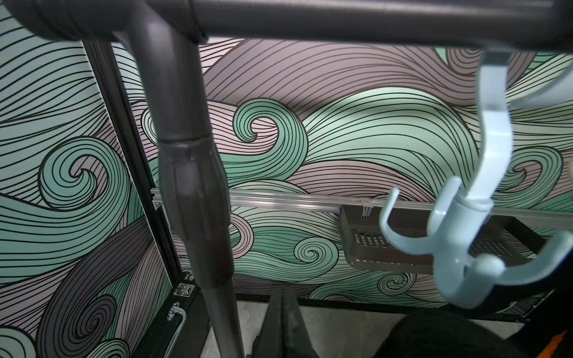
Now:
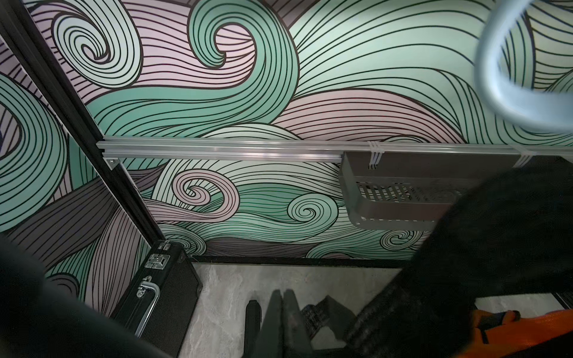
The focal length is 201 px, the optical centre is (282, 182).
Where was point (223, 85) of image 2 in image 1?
[252, 153]
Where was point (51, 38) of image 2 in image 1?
[139, 119]
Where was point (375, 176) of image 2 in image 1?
[367, 225]
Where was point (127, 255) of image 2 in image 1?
[152, 285]
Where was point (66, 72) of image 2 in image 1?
[142, 140]
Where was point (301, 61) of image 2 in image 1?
[309, 140]
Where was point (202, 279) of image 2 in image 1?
[212, 314]
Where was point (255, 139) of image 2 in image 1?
[271, 191]
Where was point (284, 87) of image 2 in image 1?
[296, 156]
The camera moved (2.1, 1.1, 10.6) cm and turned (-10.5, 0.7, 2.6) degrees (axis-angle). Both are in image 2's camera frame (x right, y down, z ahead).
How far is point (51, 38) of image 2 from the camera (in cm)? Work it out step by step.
Match in image 1: (139, 119)
Lens distortion: small, but non-square pixels can throw off triangulation
Depth ≈ 30.4 cm
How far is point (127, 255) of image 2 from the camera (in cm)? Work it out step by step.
Match in image 1: (152, 285)
Lens distortion: small, but non-square pixels can throw off triangulation
Depth ≈ 50.7 cm
